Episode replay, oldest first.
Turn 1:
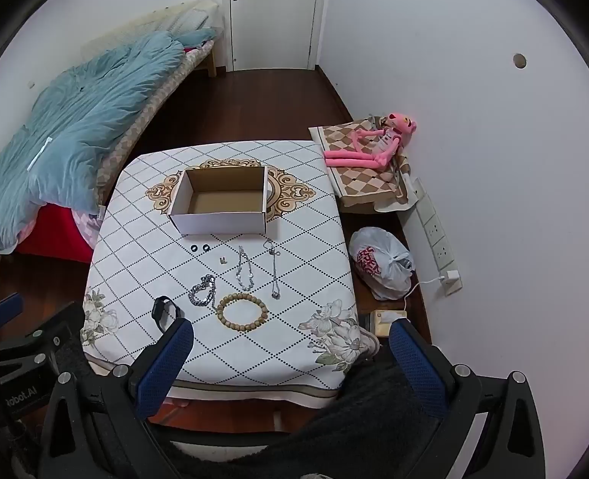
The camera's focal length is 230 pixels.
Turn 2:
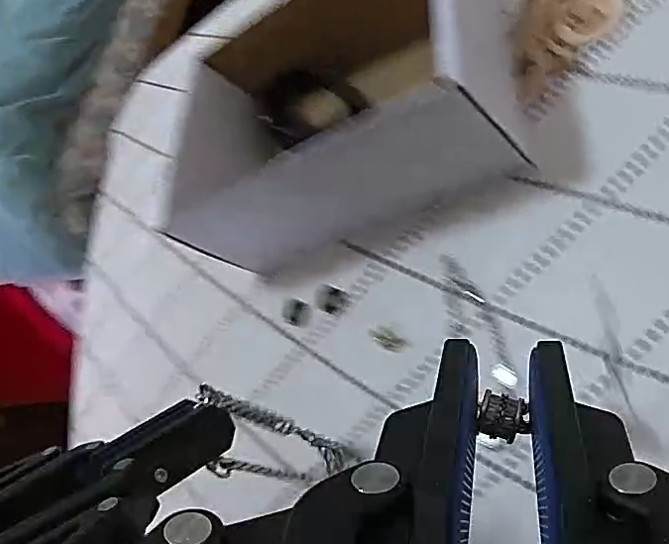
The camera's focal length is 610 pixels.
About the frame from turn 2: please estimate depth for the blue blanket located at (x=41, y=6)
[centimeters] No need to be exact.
The blue blanket located at (x=41, y=6) sits 70 centimeters from the camera.
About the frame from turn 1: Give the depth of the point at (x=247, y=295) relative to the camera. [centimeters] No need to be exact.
In camera coordinates, the point at (x=247, y=295) has a depth of 39 centimeters.
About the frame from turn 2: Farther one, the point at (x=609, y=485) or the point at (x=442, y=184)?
From the camera's viewpoint, the farther of the point at (x=609, y=485) and the point at (x=442, y=184) is the point at (x=442, y=184).
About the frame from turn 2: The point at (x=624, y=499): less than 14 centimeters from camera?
Yes.
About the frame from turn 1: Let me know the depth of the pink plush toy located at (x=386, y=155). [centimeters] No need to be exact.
Measured from the camera, the pink plush toy located at (x=386, y=155) is 79 centimeters away.
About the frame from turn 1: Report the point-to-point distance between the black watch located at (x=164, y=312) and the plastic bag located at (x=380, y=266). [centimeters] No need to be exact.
The segment joining the black watch located at (x=164, y=312) and the plastic bag located at (x=380, y=266) has a length of 65 centimeters.
